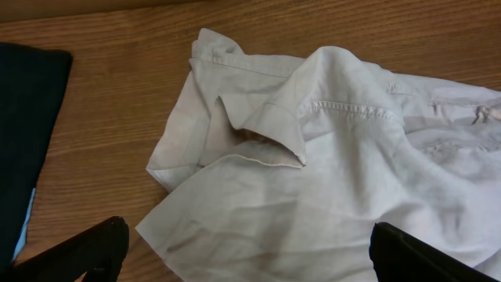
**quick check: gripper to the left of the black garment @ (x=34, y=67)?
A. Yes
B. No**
B.

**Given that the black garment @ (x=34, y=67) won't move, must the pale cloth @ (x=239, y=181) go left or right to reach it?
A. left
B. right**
A.

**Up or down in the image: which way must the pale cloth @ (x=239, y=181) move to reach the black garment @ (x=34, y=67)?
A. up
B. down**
A.

